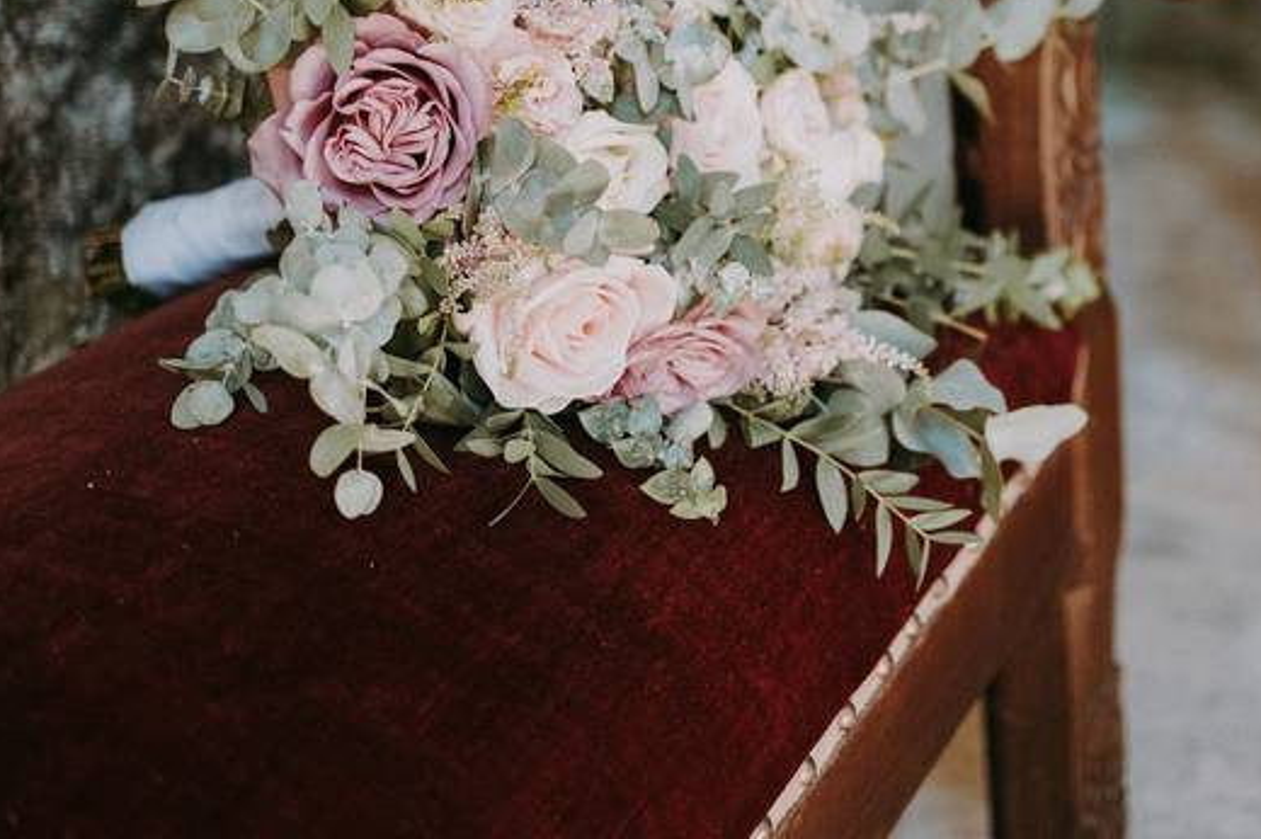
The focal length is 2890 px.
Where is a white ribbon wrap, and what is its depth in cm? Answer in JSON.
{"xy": [197, 236], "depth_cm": 138.5}
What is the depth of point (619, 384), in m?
1.274
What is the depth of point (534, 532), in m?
1.211
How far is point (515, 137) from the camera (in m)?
1.246
